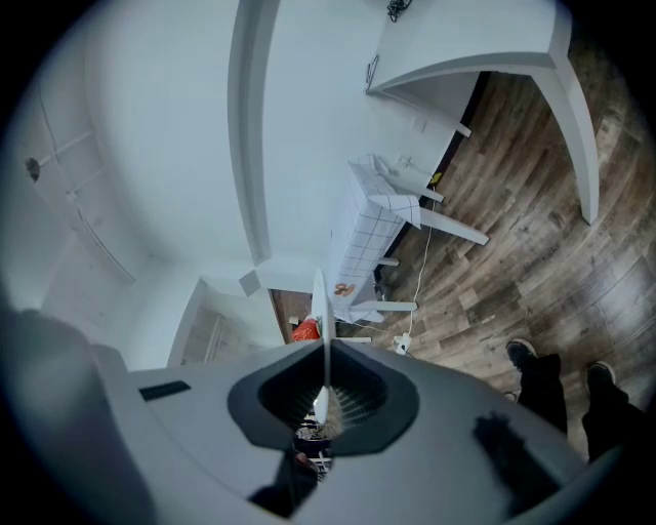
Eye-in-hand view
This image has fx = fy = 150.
[request] Find the real distance, not the image one, between pixel (x=229, y=268) and pixel (x=312, y=232).
A) 3.84 m
B) 1.93 m
C) 0.97 m
[reply] C
[request] Quick one: depth of pixel (x=201, y=352)?
A) 1.32 m
B) 2.55 m
[reply] B
[request] closest to cam between pixel (x=451, y=175) and pixel (x=196, y=284)?
A) pixel (x=196, y=284)
B) pixel (x=451, y=175)
[reply] B
[request] Estimate depth: pixel (x=229, y=268).
A) 0.79 m
B) 1.48 m
[reply] B
[request] What's the difference between how far pixel (x=312, y=232) is and how far pixel (x=416, y=334) is from the camera?
A) 0.34 m
B) 0.54 m
[reply] A
